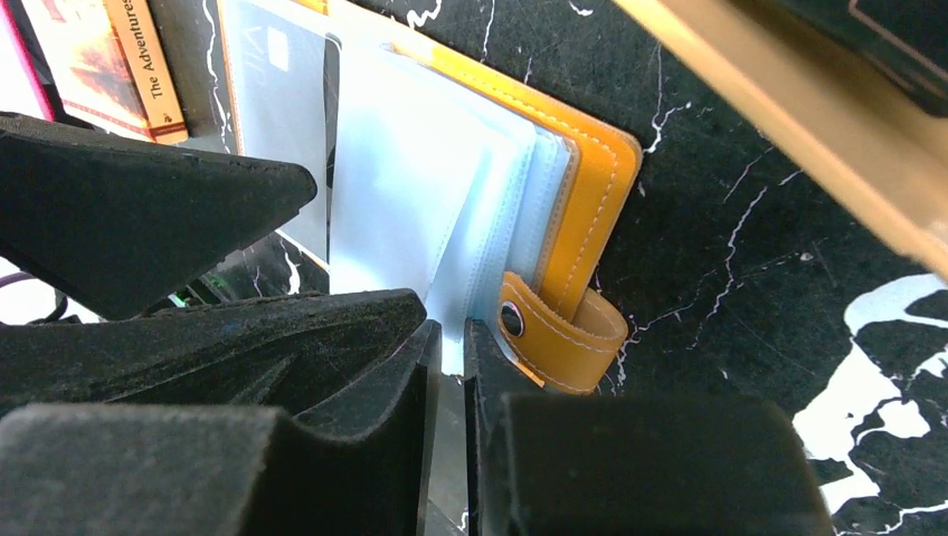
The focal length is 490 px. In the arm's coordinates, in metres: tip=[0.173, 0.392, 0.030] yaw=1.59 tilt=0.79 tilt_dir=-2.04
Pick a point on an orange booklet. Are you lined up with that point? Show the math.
Orange booklet: pixel (96, 34)
Going straight down, the gripper lands at: (449, 330)
Gap right in the picture ≈ -0.203 m
Gap up in the picture ≈ 0.075 m
Picture right, in the arm's axes = (cos(yaw), sin(yaw)) = (cos(1.59), sin(1.59)) = (-0.019, 1.000)
Picture up, in the arm's axes = (-sin(yaw), cos(yaw)) = (-1.000, -0.019)
Move = gap right × picture right + gap up × picture up = -0.203 × (-0.019, 1.000) + 0.075 × (-1.000, -0.019) = (-0.071, -0.204) m
New position = tip + move = (0.173, 0.392) + (-0.071, -0.204) = (0.102, 0.188) m
Length of the move = √((-0.071)² + (-0.204)²) = 0.216 m
Lined up (within 0.02 m)? 0.216 ≥ 0.02, so no
